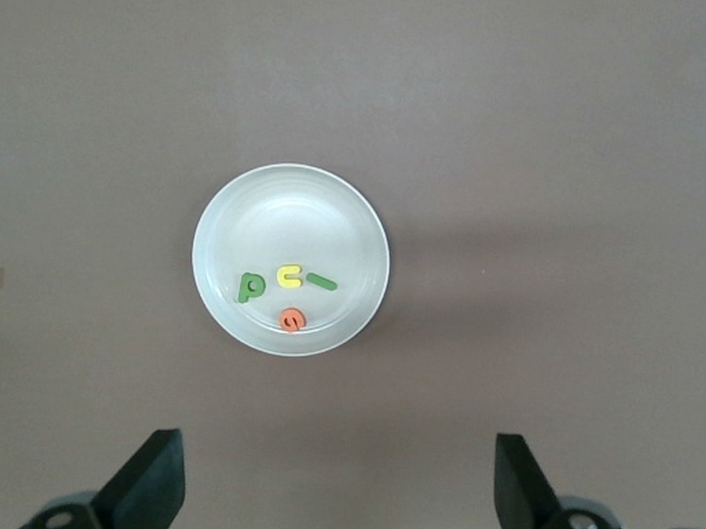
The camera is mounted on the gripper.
| point column 650, row 355 z distance from camera | 56.3 centimeters. |
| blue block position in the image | Not found. |
| sensor-to-point column 407, row 358 distance | 57.9 centimeters. |
